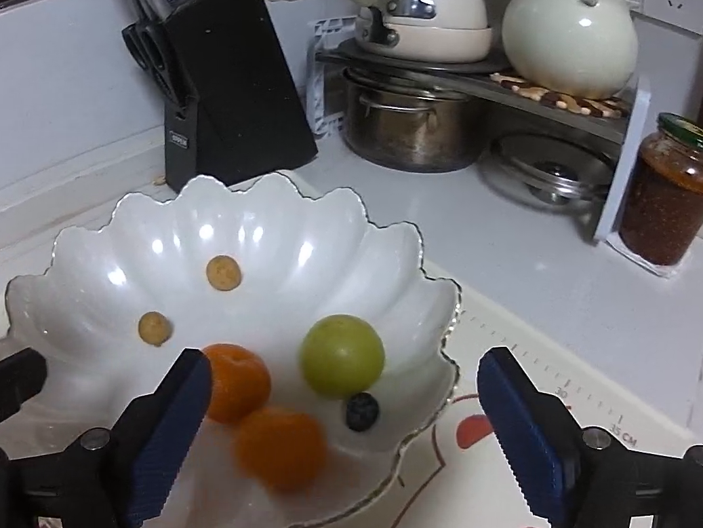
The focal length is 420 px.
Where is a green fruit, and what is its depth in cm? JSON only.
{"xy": [339, 349], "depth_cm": 21.7}
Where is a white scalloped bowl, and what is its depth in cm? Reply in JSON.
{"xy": [313, 258], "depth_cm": 31.4}
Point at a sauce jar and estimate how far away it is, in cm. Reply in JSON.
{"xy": [675, 184], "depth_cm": 30.3}
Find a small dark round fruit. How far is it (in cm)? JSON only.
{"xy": [363, 408], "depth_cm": 20.9}
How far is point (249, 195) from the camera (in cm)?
32.7
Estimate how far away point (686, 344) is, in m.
0.268
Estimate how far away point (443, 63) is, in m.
0.435
